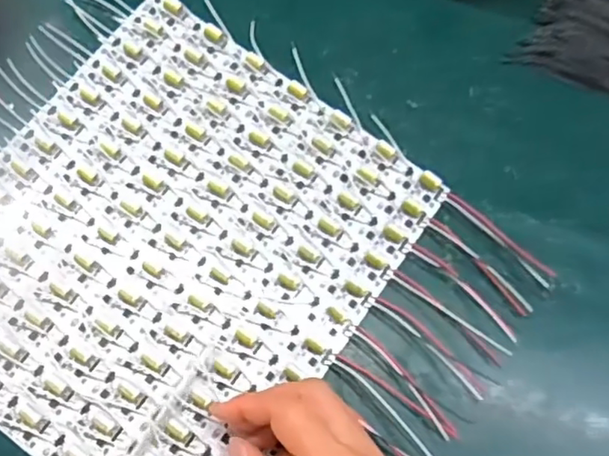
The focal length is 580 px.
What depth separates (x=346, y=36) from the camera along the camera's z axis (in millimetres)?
445

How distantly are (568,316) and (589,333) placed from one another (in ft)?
0.050

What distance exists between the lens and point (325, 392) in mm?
304

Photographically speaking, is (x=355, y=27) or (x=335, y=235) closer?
(x=335, y=235)

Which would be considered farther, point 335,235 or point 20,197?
point 335,235

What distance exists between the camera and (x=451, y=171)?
0.428 meters

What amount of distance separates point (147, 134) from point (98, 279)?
0.338 feet

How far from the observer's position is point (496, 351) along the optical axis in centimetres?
37.8

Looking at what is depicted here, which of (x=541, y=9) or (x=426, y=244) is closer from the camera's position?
(x=426, y=244)

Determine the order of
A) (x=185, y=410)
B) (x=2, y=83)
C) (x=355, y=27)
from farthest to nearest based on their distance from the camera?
(x=355, y=27) → (x=2, y=83) → (x=185, y=410)

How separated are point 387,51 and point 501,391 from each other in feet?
0.790

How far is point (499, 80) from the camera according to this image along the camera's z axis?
463 mm

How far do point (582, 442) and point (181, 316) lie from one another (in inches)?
9.50

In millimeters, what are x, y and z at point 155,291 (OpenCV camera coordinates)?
(-90, 38, 339)

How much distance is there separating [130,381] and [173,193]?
0.121m

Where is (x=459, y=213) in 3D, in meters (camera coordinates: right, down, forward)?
(0.094, -0.007, 0.414)

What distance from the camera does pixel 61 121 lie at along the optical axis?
35.9cm

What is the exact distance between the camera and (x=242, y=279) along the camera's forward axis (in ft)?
1.169

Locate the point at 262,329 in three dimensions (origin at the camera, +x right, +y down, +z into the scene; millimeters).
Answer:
(-26, 61, 348)

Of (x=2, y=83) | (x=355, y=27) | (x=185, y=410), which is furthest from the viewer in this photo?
(x=355, y=27)

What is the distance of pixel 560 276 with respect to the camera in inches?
16.28

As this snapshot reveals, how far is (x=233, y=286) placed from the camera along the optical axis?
0.353m

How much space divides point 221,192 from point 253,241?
0.037 m
